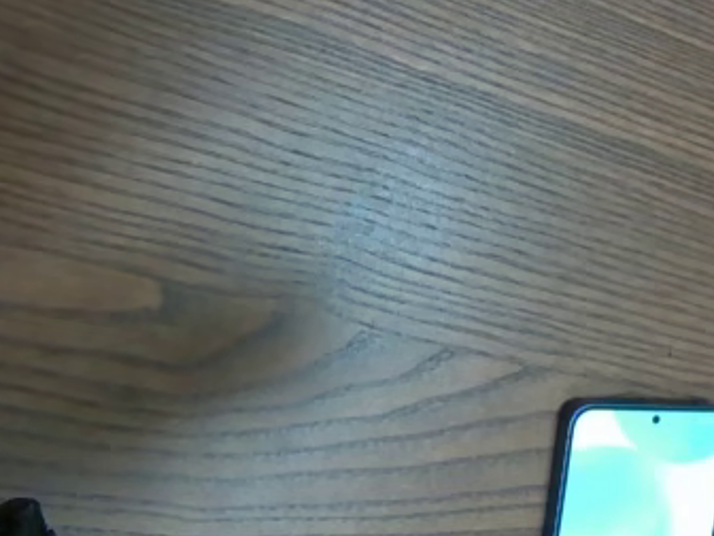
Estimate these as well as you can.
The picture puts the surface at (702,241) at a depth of 26.7 centimeters.
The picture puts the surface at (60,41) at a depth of 20.6 centimeters.
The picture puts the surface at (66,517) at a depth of 21.8 centimeters.
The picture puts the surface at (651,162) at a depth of 25.8 centimeters.
